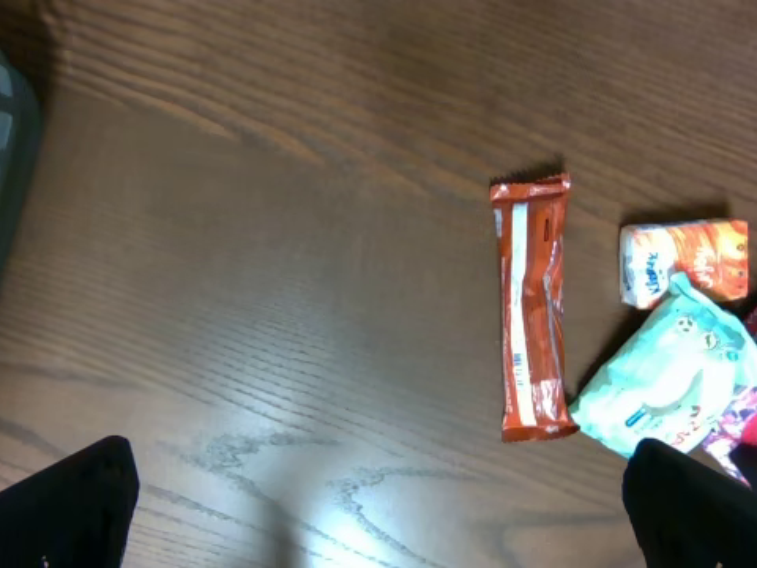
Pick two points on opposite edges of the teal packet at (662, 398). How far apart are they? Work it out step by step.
Actual size ≈ 11.5 cm
Edges: (617, 452), (732, 315)
Apparent size = √((732 - 617)² + (452 - 315)²) = 179 px
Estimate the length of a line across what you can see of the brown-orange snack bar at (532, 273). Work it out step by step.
Actual size ≈ 17.7 cm
Edges: (530, 183), (538, 438)
Apparent size = √((538 - 530)² + (438 - 183)²) = 255 px
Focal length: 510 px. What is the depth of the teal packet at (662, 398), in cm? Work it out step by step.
Distance from the camera = focal length × actual size / apparent size = 510 × 11.5 / 179 = 32.8 cm
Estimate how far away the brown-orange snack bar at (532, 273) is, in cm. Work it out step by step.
Distance from the camera = focal length × actual size / apparent size = 510 × 17.7 / 255 = 35.4 cm
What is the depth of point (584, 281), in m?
0.36
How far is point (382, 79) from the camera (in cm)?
34.3
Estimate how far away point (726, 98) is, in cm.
34.9
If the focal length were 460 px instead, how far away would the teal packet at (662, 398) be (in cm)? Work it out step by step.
Distance from the camera = focal length × actual size / apparent size = 460 × 11.5 / 179 = 29.6 cm
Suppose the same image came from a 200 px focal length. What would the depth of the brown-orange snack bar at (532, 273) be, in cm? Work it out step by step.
Distance from the camera = focal length × actual size / apparent size = 200 × 17.7 / 255 = 13.9 cm
